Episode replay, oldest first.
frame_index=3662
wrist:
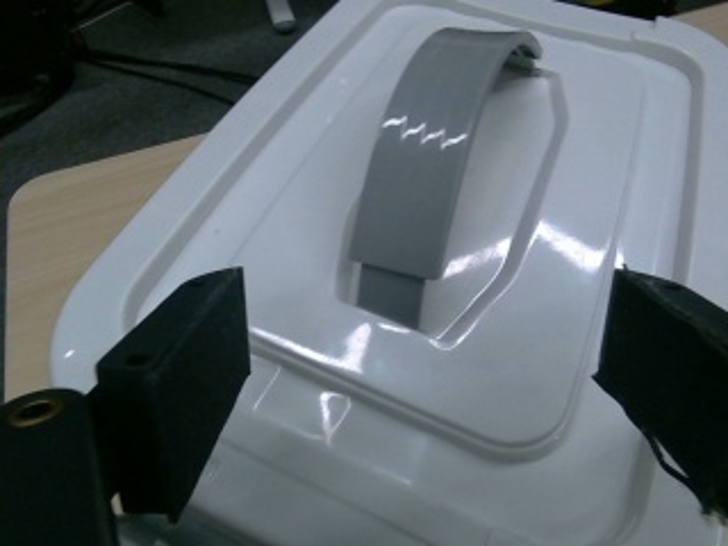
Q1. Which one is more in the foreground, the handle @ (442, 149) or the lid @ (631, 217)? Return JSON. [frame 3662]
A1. {"value": "handle"}

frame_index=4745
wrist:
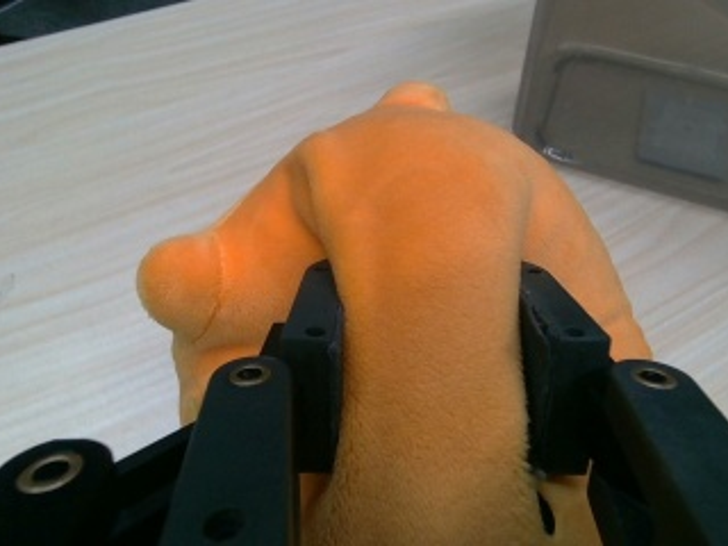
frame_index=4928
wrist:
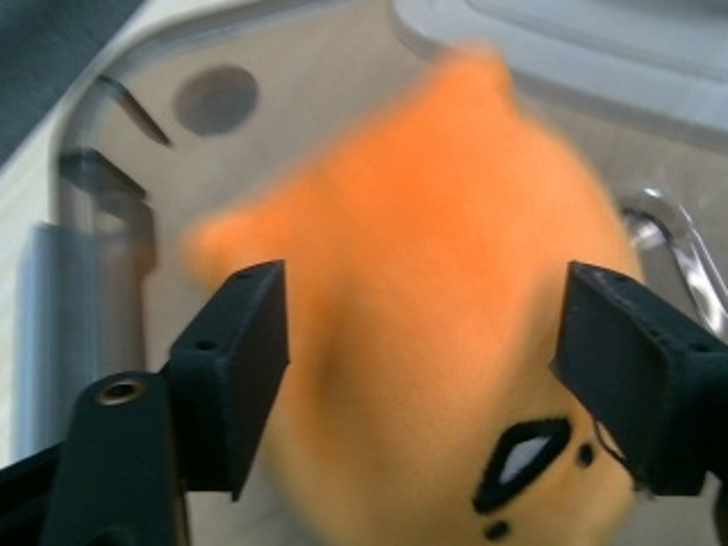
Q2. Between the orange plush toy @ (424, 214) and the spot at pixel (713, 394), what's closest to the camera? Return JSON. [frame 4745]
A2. {"value": "orange plush toy @ (424, 214)"}

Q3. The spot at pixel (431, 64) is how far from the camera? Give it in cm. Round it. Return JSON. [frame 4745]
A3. {"value_cm": 34}

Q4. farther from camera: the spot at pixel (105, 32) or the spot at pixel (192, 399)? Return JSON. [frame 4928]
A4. {"value": "spot at pixel (105, 32)"}

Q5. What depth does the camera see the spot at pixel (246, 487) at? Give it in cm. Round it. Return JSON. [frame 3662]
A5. {"value_cm": 11}

